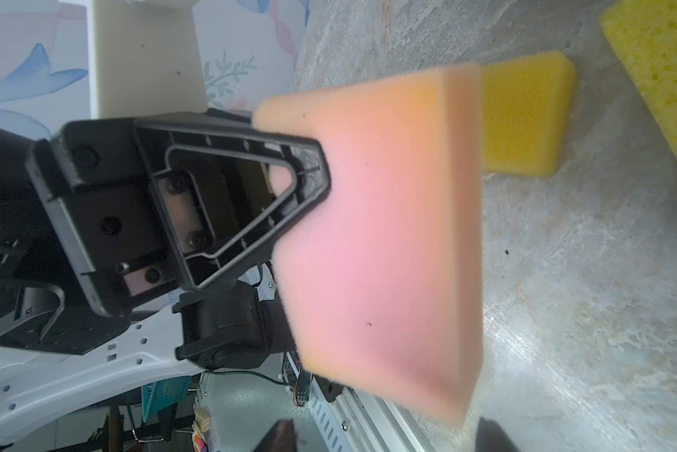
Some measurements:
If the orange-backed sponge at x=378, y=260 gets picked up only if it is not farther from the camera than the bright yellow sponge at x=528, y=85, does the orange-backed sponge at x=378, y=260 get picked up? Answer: yes
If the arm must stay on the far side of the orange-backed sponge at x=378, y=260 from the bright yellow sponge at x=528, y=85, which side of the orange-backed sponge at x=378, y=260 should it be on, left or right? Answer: left
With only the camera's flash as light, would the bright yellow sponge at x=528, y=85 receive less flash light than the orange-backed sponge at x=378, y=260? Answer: yes
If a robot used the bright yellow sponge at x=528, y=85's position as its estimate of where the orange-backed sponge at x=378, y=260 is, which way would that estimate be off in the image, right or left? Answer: right
